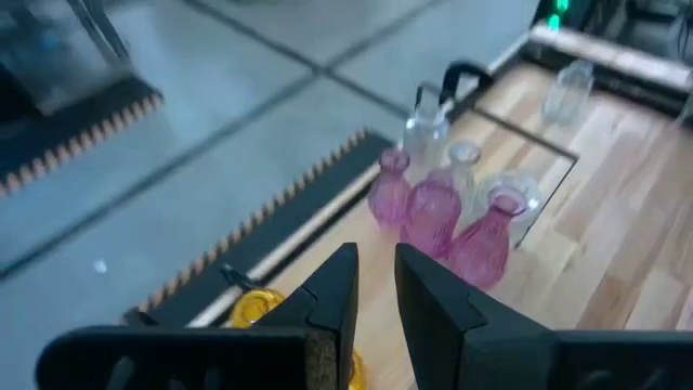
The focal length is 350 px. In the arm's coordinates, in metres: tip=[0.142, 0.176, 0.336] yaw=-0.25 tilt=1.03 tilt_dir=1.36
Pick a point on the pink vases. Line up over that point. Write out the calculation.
Pink vases: at (439, 211)
Going straight down, the gripper lands: below the picture
Gap right in the picture ≈ 0.073 m
Gap up in the picture ≈ 0.176 m
Picture right, in the arm's axes = (cos(yaw), sin(yaw)) = (cos(-0.25), sin(-0.25)) = (0.969, -0.247)
Picture up, in the arm's axes = (-sin(yaw), cos(yaw)) = (0.247, 0.969)
Move = gap right × picture right + gap up × picture up = 0.073 × (0.969, -0.247) + 0.176 × (0.247, 0.969) = (0.114, 0.153) m
New position = tip + move = (0.142, 0.176) + (0.114, 0.153) = (0.256, 0.329) m
Length of the move = √(0.114² + 0.153²) = 0.191 m
Already lined up (within 0.02 m)? 0.191 ≥ 0.02, so no
